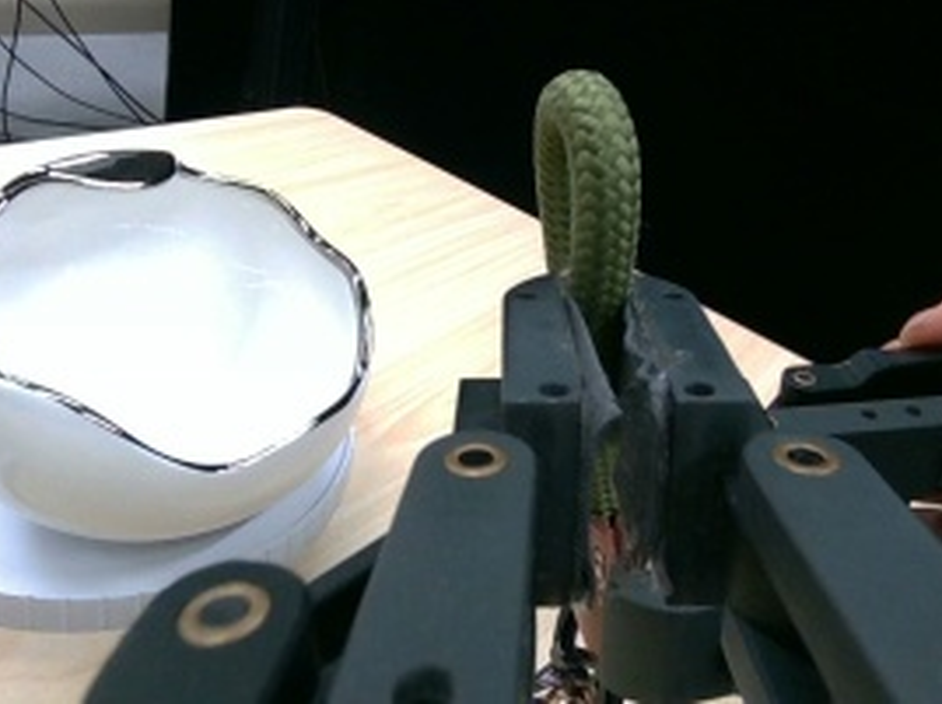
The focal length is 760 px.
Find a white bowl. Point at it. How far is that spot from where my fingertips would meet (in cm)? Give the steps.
Where the fingertips would meet: pixel (596, 334), depth ~ 11.4 cm
White bowl: pixel (148, 330), depth ~ 29.2 cm
Ahead = object depth - fingertip depth = 29.2 - 11.4 = 17.8 cm
Right of the fingertips ~ -15.7 cm
Down from the fingertips ~ 1.1 cm
Straight-line distance = sqrt(ahead**2 + right**2 + down**2) = sqrt(17.8**2 + (-15.7)**2 + 1.1**2) = 23.8 cm
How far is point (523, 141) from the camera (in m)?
1.173
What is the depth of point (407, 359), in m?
0.398
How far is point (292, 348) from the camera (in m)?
0.300
